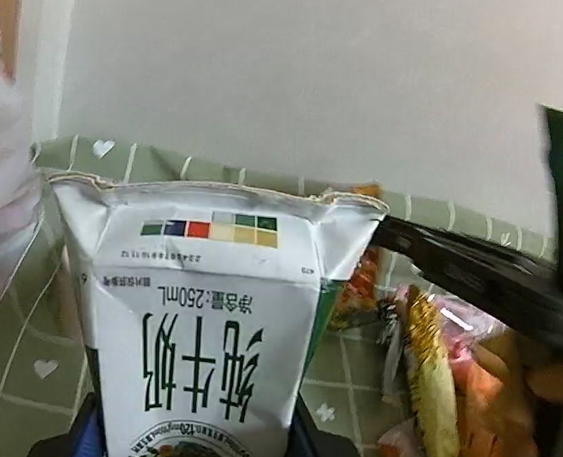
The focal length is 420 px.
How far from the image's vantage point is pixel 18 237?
7.64 inches

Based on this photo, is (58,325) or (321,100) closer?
(58,325)

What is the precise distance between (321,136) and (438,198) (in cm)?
13.6

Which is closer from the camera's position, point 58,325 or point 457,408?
point 58,325

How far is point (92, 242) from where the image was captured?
0.09 meters

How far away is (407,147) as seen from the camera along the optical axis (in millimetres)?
366

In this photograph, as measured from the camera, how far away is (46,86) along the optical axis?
0.904 ft

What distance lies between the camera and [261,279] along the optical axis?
9.1 centimetres

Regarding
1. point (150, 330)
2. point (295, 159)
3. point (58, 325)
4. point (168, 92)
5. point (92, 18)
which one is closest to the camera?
point (150, 330)

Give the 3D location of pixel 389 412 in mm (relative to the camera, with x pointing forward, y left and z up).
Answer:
(292, -88, -134)

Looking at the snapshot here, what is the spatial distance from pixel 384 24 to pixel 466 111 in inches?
4.33

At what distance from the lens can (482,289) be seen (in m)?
0.17

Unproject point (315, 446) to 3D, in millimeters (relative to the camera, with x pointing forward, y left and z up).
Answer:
(92, -10, -52)

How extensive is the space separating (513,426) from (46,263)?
288 millimetres

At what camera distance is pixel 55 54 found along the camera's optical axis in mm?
270

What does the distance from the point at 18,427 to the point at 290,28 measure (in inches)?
12.71

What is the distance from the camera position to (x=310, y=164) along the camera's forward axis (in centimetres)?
36.5

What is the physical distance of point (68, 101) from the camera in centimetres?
30.1

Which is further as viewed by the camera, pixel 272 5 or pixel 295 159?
pixel 295 159

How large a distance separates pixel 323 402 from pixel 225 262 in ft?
0.73

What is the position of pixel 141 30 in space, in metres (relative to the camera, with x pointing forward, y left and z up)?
(0.281, 0.095, 0.154)

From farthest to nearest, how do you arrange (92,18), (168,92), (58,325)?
(168,92) > (92,18) > (58,325)

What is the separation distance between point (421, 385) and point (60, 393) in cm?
25.9
